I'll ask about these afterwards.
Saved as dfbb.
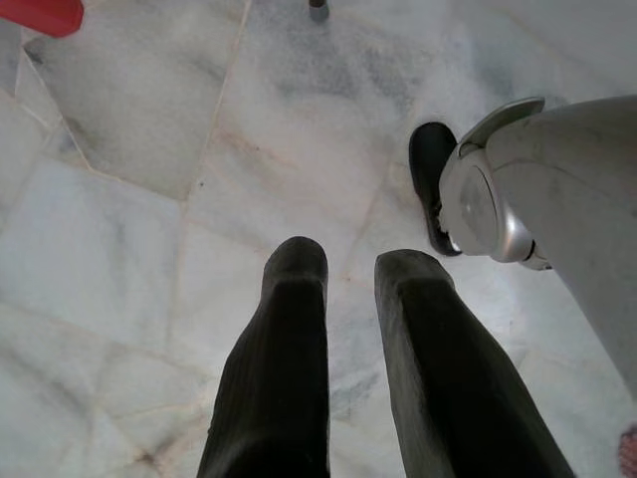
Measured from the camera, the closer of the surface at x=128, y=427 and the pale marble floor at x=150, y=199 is the pale marble floor at x=150, y=199.
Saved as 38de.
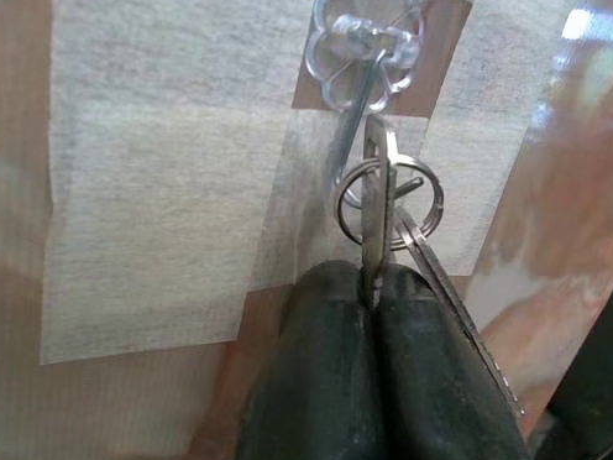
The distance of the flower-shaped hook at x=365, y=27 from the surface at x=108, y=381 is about 8.1 centimetres.
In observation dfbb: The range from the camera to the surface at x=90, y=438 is 76.5 centimetres.
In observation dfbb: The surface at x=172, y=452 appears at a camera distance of 75.2 centimetres.
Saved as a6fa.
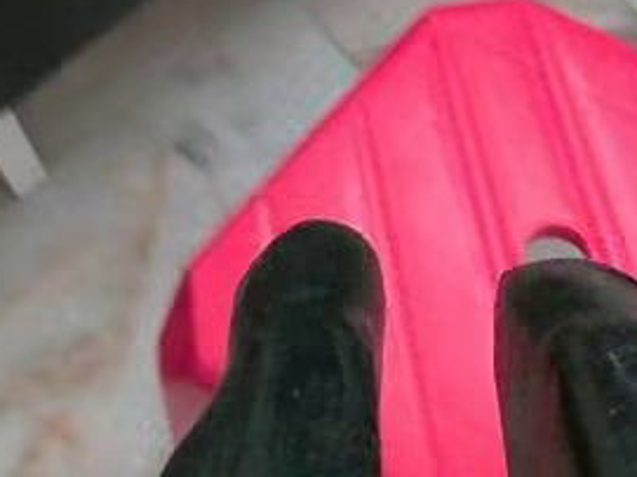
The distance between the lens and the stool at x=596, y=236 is 41.2 centimetres.
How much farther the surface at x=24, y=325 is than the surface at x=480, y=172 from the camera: 48.3 centimetres.
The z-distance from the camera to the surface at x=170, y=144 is 101.3 centimetres.
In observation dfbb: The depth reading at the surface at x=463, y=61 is 56.5 centimetres.
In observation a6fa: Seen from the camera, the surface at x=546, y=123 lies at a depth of 44.9 centimetres.
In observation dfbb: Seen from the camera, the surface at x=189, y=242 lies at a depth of 65.7 centimetres.
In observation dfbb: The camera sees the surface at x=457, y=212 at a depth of 39.5 centimetres.
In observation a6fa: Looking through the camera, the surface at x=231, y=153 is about 100.1 centimetres away.
